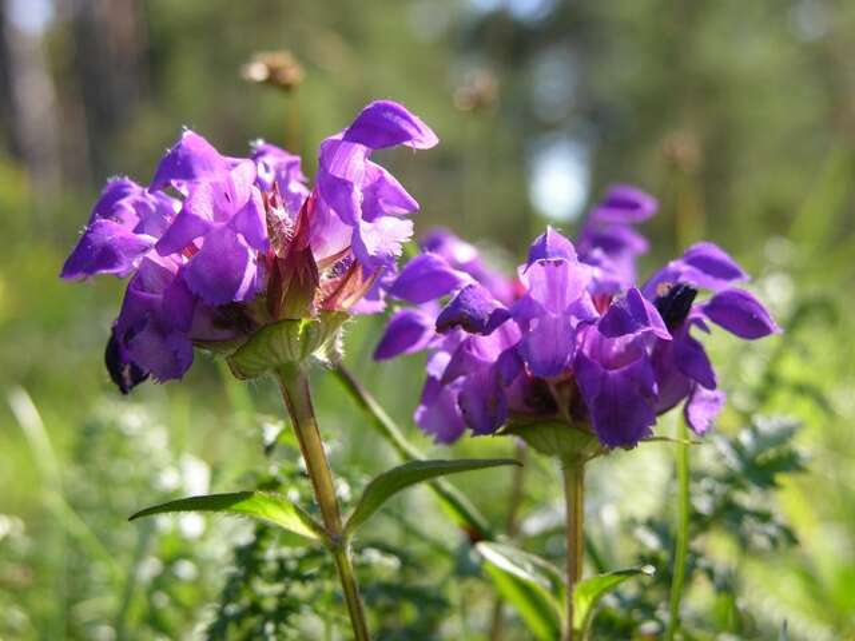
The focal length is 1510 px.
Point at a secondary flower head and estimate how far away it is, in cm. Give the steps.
Location: (568, 330)
Edge pixels: (380, 342), (768, 318)
Size in pixels = √((768 - 380)² + (342 - 318)²) = 389 px
True size ≈ 5.3 cm
Depth = focal length × true size / size in pixels = 1510 × 5.3 / 389 = 20.6 cm
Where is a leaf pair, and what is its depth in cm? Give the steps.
Location: (302, 520)
Edge pixels: (131, 520), (519, 464)
Size in pixels = √((519 - 131)² + (520 - 464)²) = 392 px
True size ≈ 5.0 cm
Depth = focal length × true size / size in pixels = 1510 × 5.0 / 392 = 19.3 cm
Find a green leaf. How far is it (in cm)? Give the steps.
Location: (246, 509)
Edge pixels: (134, 514), (319, 525)
Size in pixels = √((319 - 134)² + (525 - 514)²) = 185 px
True size ≈ 2.4 cm
Depth = focal length × true size / size in pixels = 1510 × 2.4 / 185 = 19.6 cm
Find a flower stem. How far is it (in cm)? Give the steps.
Location: (414, 454)
Edge pixels: (334, 367), (488, 540)
Size in pixels = √((488 - 334)² + (540 - 367)²) = 232 px
True size ≈ 3.6 cm
Depth = focal length × true size / size in pixels = 1510 × 3.6 / 232 = 23.4 cm
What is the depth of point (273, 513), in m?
0.19
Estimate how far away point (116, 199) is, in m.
0.21
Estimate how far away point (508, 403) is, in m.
0.21
